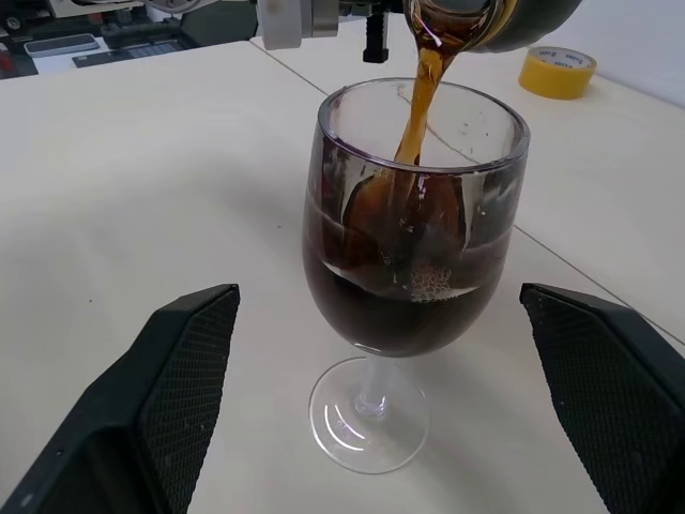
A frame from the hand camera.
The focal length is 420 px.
Would you say the dark brown drink @ 416,104 lies more than 30 cm from where the camera is? Don't guess: give not visible if it isn't shown.
Answer:
nope
Find the depth of the point at 406,318. (in cm)
Answer:
13.1 cm
